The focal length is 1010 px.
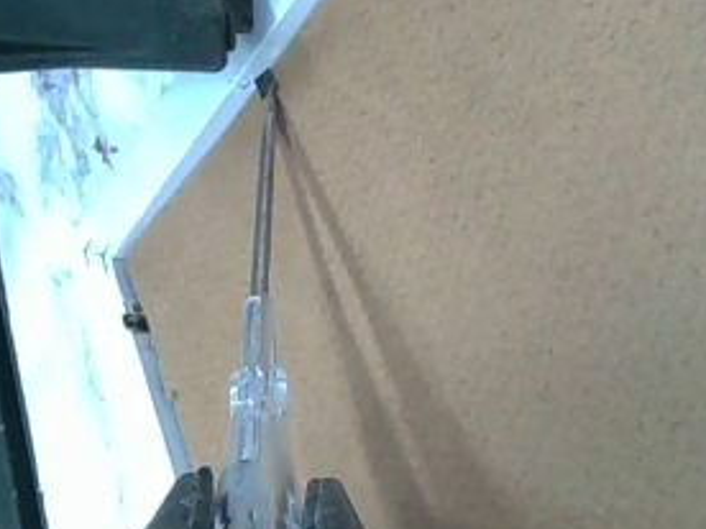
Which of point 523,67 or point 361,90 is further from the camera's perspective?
point 361,90

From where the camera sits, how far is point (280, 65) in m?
0.196

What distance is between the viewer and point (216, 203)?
0.208 m

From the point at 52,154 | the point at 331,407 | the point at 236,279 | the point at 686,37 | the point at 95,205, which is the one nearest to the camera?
the point at 686,37

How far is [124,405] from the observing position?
26.8cm

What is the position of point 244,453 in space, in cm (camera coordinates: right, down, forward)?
(-1.5, 2.7, 14.0)

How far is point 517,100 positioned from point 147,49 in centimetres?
6.9

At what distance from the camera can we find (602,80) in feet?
0.468

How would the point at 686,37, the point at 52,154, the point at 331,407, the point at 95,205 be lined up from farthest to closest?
1. the point at 52,154
2. the point at 95,205
3. the point at 331,407
4. the point at 686,37

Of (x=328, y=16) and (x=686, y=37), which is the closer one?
(x=686, y=37)

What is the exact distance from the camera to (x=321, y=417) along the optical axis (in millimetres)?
178

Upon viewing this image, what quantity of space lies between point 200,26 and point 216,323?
5.9cm

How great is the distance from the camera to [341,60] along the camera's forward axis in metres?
0.184

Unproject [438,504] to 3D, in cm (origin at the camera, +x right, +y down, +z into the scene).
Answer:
(1.3, 3.8, 15.6)

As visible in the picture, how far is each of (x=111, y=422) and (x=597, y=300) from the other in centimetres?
17.2

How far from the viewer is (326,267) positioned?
0.182m

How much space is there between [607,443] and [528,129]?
4.8 centimetres

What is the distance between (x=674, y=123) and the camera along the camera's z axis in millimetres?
134

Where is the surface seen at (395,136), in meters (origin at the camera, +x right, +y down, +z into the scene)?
(0.007, -0.021, 0.172)

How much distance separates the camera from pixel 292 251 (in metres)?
0.189

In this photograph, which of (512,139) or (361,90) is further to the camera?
(361,90)

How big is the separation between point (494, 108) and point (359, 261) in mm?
36
